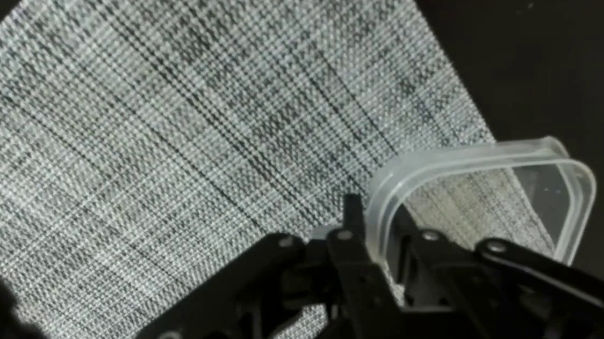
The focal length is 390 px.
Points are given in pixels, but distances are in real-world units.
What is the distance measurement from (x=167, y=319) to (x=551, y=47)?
16.4 centimetres

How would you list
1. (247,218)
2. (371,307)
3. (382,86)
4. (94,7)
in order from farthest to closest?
(247,218) > (382,86) > (94,7) > (371,307)

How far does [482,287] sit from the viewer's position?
0.095 meters

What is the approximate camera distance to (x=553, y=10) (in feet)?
0.485

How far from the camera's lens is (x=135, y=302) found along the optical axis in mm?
188

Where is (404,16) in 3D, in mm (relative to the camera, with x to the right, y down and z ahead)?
(36, -54, 142)

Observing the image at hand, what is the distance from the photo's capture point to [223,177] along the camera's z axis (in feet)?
0.533

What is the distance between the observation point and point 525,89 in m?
0.161

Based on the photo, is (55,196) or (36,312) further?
(36,312)

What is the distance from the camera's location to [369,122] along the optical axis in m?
0.159

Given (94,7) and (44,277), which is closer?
(94,7)

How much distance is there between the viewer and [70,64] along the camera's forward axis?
0.135 m

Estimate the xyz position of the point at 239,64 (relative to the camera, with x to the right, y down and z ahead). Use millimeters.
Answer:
(-22, -38, 142)

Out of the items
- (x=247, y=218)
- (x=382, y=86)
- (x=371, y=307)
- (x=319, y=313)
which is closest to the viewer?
(x=371, y=307)

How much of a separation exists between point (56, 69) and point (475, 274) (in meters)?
0.147

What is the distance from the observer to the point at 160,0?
0.427ft

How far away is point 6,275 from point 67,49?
0.110m

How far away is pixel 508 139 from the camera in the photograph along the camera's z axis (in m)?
0.170

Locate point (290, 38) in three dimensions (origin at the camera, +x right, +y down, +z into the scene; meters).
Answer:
(-0.004, -0.046, 0.140)

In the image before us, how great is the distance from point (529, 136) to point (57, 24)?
0.186 m

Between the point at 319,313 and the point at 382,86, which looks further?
the point at 319,313

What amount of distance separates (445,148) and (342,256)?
77mm

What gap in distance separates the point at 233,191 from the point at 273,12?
0.073 metres
